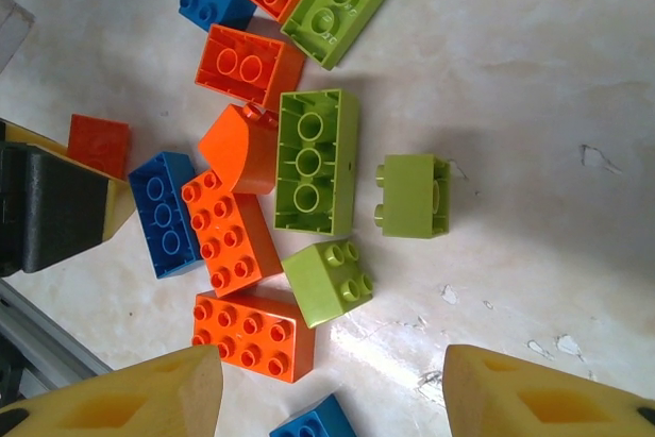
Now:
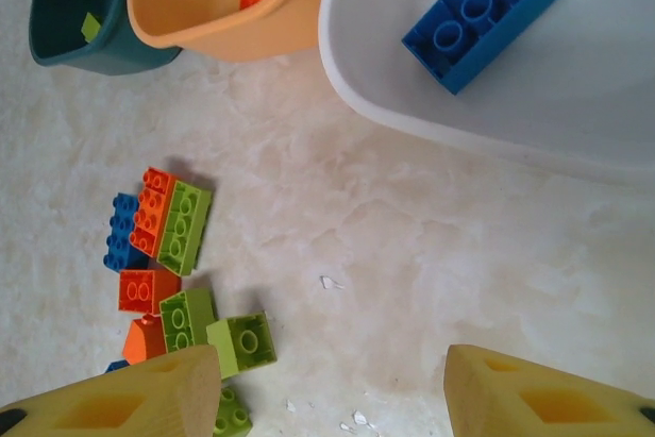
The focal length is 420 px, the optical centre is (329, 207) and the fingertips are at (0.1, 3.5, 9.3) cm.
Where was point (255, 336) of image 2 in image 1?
[438, 191]
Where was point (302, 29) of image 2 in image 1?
out of view
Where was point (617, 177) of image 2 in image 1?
out of view
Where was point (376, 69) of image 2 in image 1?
out of view
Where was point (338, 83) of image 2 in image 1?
out of view
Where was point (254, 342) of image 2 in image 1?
[437, 200]
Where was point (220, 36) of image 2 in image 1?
out of view
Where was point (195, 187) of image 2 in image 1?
out of view
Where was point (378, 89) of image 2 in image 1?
out of view
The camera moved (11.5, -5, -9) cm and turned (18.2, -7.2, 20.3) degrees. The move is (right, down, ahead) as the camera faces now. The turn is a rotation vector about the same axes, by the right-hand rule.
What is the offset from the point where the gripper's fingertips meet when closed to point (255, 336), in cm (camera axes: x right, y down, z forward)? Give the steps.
Same point in image 1: (438, 191)
Lens distortion: small
Without the rotation = (438, 191) rotated by (-18.2, 7.2, -20.3) degrees = (510, 277)
Parallax in x = 510 - 255 = 255 px
Pixels from centre = 510 - 329 = 181 px
Depth = (focal length × move right - pixels from centre × move ahead) / parallax = (420 × 11.5 - 181 × (-9)) / 255 = (4830 - (-1629)) / 255 = 6459 / 255 = 25.3 cm
Right of the camera = (x - centre x) × depth / focal length = (255 - 329) × 25.3 / 420 = -4.5 cm
Down from the camera = (y - centre y) × depth / focal length = (336 - 207) × 25.3 / 420 = 7.8 cm
From the fingertips = (right, down, depth) - fingertips = (-4.5, 7.8, 25.3) - (0.1, 3.5, 9.3) = (-4.6, 4.3, 16.0) cm
Would closing now pinch that exact spot? no
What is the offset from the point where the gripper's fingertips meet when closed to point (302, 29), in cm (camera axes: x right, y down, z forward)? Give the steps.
Same point in image 1: out of view, so can't triangulate
Depth by eye ≈ 22.2 cm
Right of the camera = (x - centre x) × depth / focal length = (302 - 329) × 22.2 / 420 = -1.4 cm
Down from the camera = (y - centre y) × depth / focal length = (29 - 207) × 22.2 / 420 = -9.4 cm
From the fingertips = (right, down, depth) - fingertips = (-1.4, -9.4, 22.2) - (0.1, 3.5, 9.3) = (-1.5, -12.9, 12.9) cm
Would closing now pinch that exact spot? no
